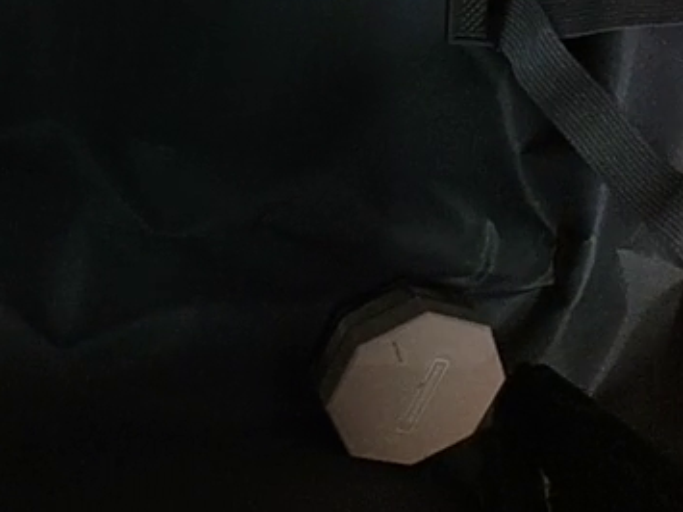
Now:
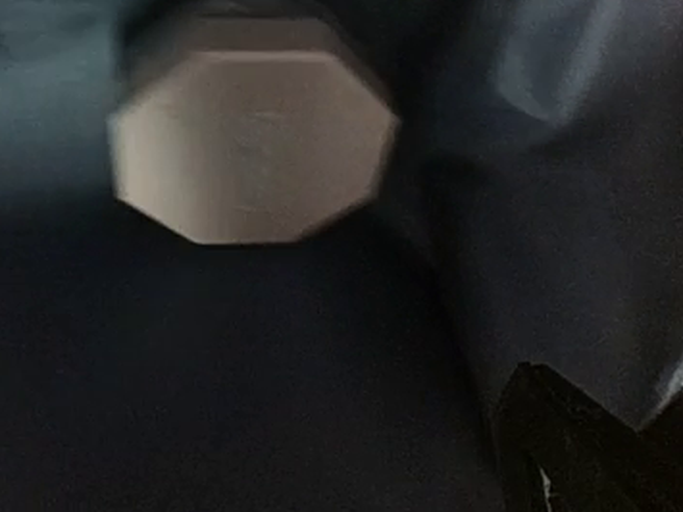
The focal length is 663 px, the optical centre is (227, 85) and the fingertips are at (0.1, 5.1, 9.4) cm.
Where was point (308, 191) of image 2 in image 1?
[442, 425]
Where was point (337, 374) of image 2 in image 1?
out of view
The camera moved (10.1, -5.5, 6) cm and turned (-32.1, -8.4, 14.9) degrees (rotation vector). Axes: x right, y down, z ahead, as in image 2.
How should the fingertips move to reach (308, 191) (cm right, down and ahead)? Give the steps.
Same point in image 1: (442, 425)
Lens distortion: too large to triangulate
Depth ~ 15.7 cm
Right of the camera = (x - centre x) * depth / focal length = (308 - 227) * 15.7 / 663 = 1.9 cm
Down from the camera = (y - centre y) * depth / focal length = (191 - 85) * 15.7 / 663 = 2.5 cm
Offset = (right, down, depth) - fingertips = (1.9, 2.5, 15.7) - (0.1, 5.1, 9.4) = (1.8, -2.6, 6.3) cm
Would closing now pinch that exact spot? no
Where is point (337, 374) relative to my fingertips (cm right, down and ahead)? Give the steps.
Same point in image 1: out of view, so can't triangulate
Depth ~ 15.6 cm
Right of the camera ~ 2.8 cm
Down from the camera ~ 7.3 cm
Offset = (right, down, depth) - fingertips = (2.8, 7.3, 15.6) - (0.1, 5.1, 9.4) = (2.7, 2.2, 6.2) cm
Would closing now pinch that exact spot? no
